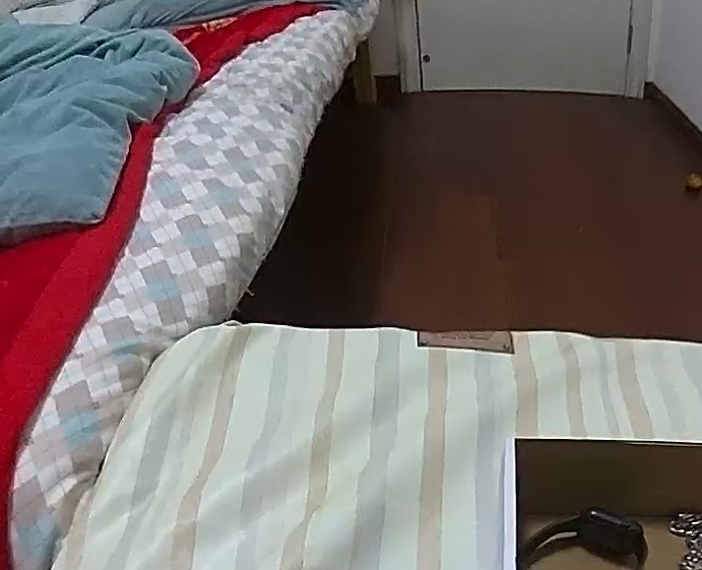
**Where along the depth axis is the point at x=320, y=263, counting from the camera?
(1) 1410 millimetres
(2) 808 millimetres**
1

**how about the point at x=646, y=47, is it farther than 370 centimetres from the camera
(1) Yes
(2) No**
2

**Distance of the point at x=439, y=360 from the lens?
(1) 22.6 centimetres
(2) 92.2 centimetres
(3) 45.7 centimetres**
3

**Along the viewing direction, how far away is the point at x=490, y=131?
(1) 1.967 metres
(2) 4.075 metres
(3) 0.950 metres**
1

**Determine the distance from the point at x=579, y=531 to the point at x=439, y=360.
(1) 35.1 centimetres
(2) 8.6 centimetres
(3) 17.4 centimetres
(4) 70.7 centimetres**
3

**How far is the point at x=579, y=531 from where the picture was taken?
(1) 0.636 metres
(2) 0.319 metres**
2

